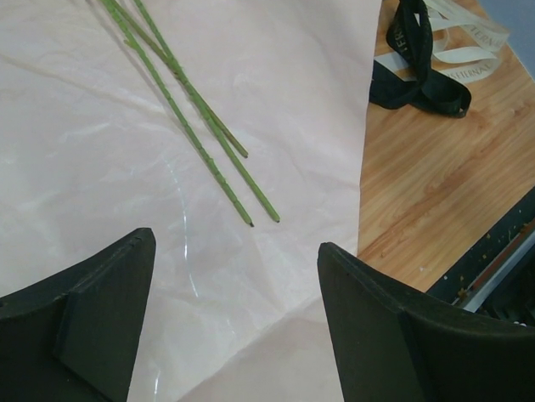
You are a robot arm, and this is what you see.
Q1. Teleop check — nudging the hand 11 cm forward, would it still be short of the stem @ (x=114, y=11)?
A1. Yes.

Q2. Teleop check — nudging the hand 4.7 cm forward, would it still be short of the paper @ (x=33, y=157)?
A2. Yes.

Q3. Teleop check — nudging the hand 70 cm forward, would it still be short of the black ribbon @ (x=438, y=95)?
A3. No.

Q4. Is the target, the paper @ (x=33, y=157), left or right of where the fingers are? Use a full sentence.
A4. To grasp the paper @ (x=33, y=157), the jaws have to slide left.

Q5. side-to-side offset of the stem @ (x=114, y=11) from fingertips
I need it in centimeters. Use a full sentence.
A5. I need to move sideways to line up with the stem @ (x=114, y=11), and the move is 10.9 cm left.

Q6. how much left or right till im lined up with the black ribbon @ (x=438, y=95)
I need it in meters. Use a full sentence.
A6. To be in line with the black ribbon @ (x=438, y=95), the fingertips should slide 0.230 m right.

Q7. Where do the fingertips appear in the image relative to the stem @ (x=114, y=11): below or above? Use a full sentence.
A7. The fingertips appear below the stem @ (x=114, y=11) in the image.

